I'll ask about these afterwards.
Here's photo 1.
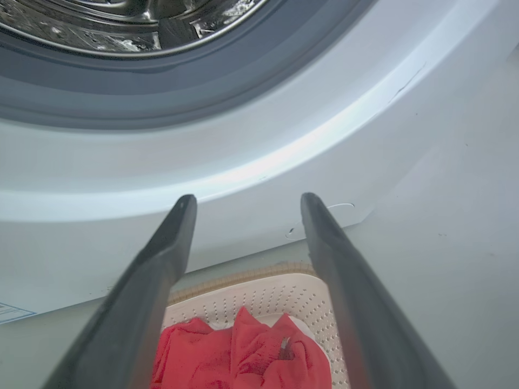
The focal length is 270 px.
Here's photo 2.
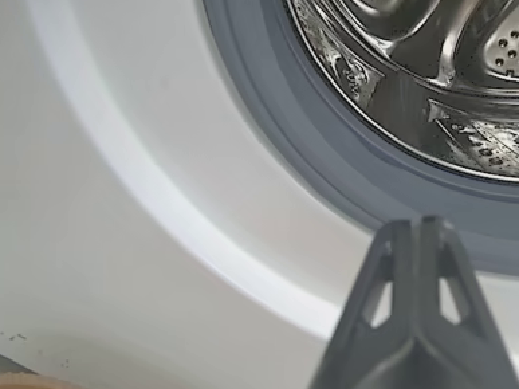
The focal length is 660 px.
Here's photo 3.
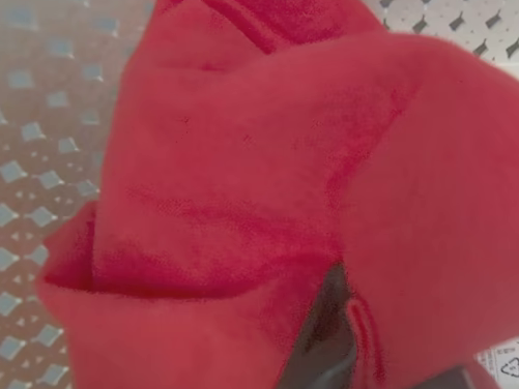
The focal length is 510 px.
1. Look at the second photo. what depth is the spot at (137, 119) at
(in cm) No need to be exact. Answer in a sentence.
In camera coordinates, the spot at (137, 119) has a depth of 40 centimeters.
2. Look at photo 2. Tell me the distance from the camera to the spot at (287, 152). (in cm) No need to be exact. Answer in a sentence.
The z-distance from the camera to the spot at (287, 152) is 38 centimeters.
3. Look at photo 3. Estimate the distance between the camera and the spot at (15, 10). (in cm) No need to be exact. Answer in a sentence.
The distance between the lens and the spot at (15, 10) is 14 centimeters.
